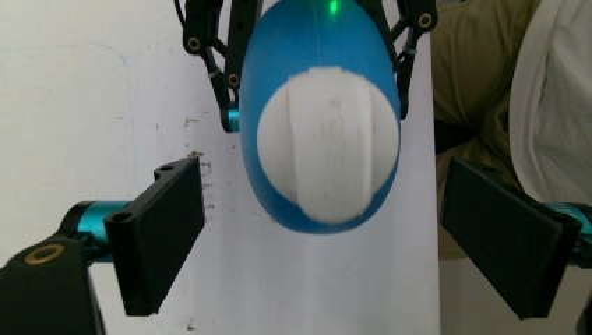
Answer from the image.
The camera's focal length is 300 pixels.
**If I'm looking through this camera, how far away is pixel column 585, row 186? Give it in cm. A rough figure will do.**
That's 35 centimeters.

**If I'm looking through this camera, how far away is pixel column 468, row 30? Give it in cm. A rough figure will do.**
That's 42 centimeters.

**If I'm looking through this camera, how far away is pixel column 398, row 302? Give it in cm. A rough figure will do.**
That's 31 centimeters.

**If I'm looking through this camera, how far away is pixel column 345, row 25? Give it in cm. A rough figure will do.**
That's 9 centimeters.

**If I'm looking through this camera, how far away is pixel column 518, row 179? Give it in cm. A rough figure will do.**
That's 41 centimeters.

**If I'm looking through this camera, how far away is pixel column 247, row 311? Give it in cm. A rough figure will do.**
That's 31 centimeters.

